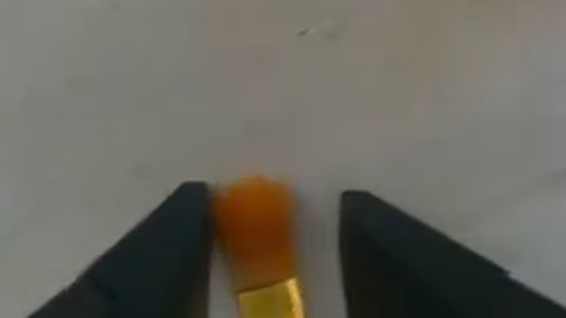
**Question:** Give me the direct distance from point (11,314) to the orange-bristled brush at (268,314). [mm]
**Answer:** 41 mm

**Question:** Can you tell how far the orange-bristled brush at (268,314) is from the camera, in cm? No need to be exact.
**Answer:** 11 cm

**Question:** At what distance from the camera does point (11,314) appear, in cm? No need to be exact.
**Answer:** 11 cm

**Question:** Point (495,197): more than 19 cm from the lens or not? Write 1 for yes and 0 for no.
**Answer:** 0

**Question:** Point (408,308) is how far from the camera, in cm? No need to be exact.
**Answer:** 8 cm

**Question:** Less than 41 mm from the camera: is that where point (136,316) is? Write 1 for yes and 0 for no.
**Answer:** 0

